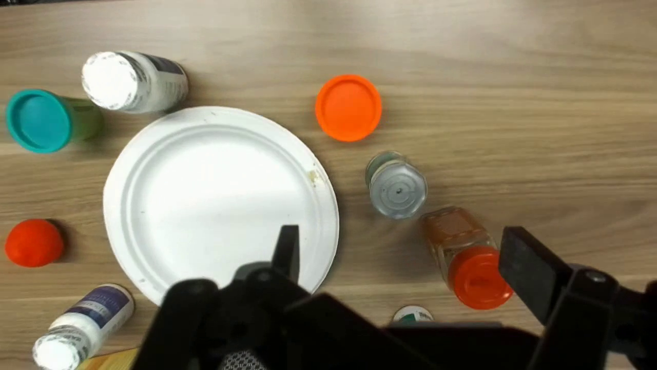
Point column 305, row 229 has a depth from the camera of 14.5 inches.
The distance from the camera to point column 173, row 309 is 3.9 inches.
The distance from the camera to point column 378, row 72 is 13.1 inches.
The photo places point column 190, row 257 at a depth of 14.9 inches.
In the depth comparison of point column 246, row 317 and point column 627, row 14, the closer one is point column 246, row 317.
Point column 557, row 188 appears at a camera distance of 13.9 inches.
